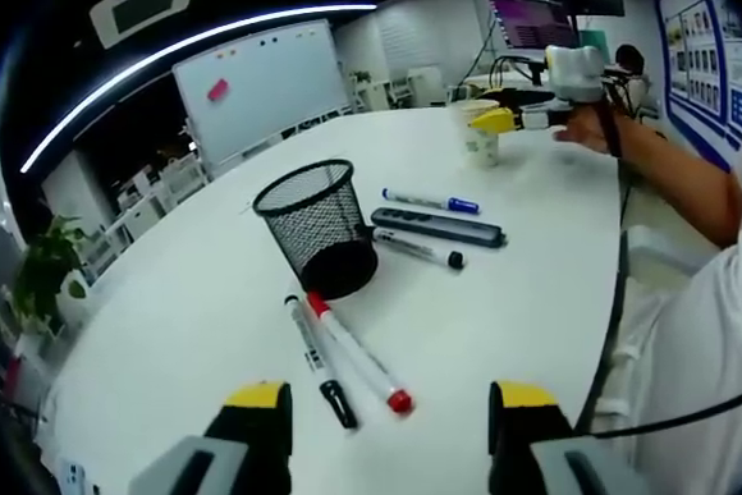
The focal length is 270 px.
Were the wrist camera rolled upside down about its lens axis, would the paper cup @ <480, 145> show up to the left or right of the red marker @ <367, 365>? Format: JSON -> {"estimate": "left"}
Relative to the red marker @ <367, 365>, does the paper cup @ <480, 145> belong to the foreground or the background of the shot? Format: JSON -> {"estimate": "the background"}
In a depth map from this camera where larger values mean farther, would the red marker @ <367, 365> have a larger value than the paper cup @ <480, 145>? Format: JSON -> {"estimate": "no"}
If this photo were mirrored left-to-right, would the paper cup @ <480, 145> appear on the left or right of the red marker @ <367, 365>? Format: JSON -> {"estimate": "left"}
